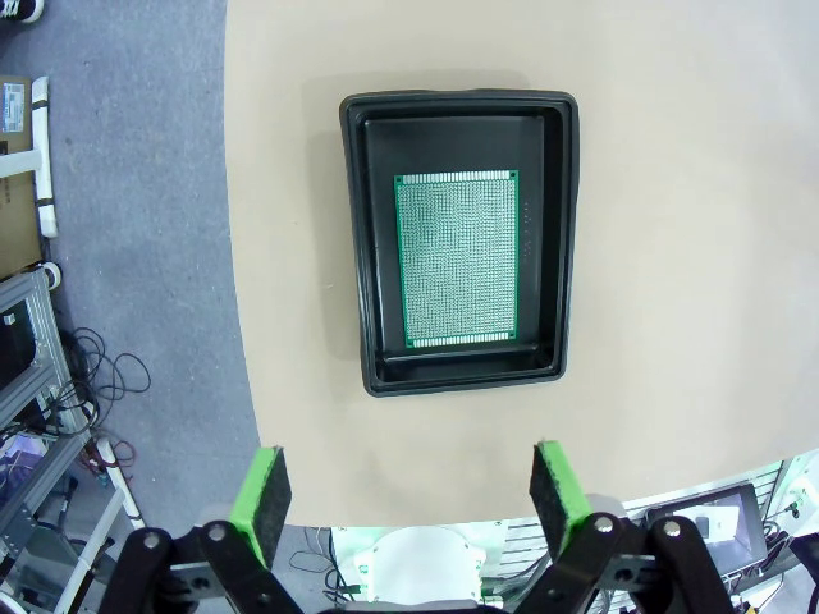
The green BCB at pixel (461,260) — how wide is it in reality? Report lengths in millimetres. I'd estimate 79 mm.
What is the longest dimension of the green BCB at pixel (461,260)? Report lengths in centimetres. It's 11.8 cm long.
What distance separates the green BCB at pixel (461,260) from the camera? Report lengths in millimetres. I'd say 301 mm.
